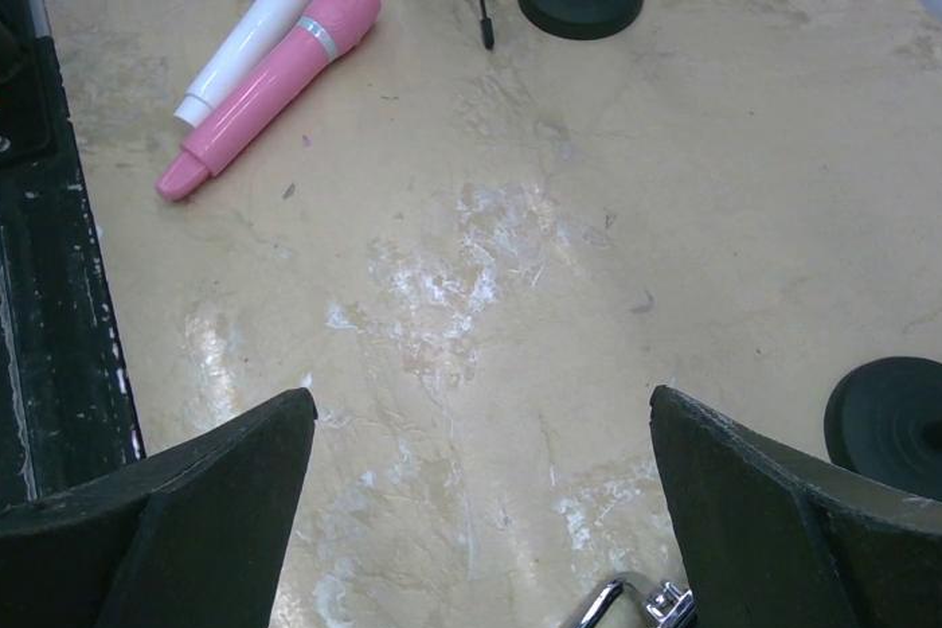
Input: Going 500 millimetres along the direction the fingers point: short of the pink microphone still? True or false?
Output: false
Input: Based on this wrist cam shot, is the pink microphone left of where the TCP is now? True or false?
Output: true
